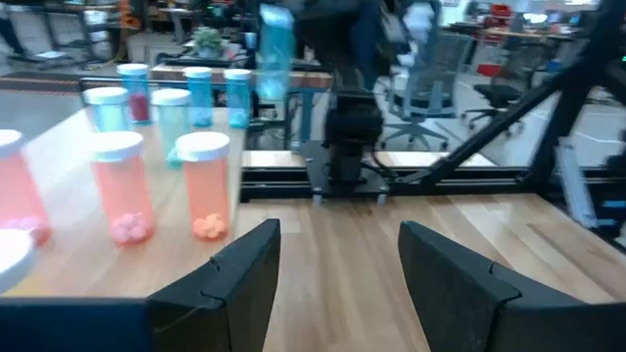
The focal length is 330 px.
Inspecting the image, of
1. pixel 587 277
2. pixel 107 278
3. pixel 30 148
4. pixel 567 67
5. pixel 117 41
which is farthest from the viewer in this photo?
pixel 117 41

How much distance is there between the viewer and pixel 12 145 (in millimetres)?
163

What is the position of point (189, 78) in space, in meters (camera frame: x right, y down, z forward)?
(-0.129, -0.102, 0.341)

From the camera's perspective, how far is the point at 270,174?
1.811ft

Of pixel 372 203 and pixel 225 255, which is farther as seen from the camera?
pixel 372 203

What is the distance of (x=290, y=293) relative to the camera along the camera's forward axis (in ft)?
1.146

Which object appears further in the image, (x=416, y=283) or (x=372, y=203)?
(x=372, y=203)

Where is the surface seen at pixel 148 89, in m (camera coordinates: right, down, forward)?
(-0.177, -0.093, 0.351)

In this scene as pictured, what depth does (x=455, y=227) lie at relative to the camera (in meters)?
0.479

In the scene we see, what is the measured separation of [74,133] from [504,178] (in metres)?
0.665

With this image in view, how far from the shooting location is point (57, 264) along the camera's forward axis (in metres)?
0.170

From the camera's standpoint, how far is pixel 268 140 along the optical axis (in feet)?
8.263

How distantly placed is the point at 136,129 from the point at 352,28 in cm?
23.9

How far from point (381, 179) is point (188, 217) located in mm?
384

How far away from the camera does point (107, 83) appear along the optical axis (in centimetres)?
42.1

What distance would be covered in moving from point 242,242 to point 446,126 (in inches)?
137.54

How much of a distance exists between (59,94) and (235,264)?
14.973 feet

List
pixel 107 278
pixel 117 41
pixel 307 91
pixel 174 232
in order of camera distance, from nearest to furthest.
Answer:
pixel 107 278, pixel 174 232, pixel 307 91, pixel 117 41

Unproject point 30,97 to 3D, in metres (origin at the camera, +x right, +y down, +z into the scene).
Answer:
(-2.960, -0.818, 3.409)

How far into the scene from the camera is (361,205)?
20.29 inches

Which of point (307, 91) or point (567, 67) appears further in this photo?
point (307, 91)

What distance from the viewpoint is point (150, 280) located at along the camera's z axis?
16.5 cm

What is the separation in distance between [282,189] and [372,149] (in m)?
0.158
